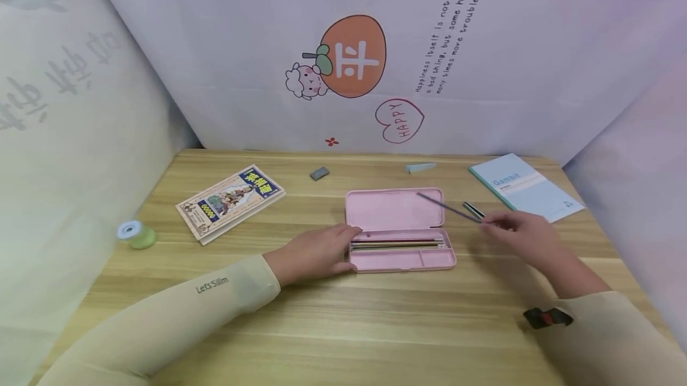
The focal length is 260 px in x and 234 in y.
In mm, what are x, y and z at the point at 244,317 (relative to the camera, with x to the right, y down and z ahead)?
(-166, 234, 431)

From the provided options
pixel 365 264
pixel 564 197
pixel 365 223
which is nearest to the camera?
pixel 365 264

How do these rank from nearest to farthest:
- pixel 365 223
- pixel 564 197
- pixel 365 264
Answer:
pixel 365 264 < pixel 365 223 < pixel 564 197

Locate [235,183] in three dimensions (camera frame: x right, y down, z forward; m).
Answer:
(-0.264, -0.025, 0.622)

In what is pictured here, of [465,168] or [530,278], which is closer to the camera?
[530,278]

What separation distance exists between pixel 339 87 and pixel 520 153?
0.50 m

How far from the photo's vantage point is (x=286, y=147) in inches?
27.37

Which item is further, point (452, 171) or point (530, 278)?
point (452, 171)

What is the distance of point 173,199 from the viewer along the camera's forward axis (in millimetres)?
589

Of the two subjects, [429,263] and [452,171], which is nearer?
[429,263]

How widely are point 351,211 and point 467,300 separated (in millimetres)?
272

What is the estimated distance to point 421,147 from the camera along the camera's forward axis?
67.9 centimetres

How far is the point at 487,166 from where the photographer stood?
664mm

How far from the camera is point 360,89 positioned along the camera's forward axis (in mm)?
537

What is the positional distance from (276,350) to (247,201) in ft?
1.07

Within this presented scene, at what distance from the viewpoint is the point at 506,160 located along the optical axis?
2.201ft

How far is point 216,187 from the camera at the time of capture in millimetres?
616

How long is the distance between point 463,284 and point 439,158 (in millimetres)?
354

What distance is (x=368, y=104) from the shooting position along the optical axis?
57.1 centimetres

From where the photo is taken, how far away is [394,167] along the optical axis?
660 millimetres

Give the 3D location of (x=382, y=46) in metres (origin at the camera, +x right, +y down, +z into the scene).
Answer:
(0.069, -0.290, 0.462)

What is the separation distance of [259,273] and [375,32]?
0.47m

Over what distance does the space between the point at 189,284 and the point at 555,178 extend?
0.80 metres
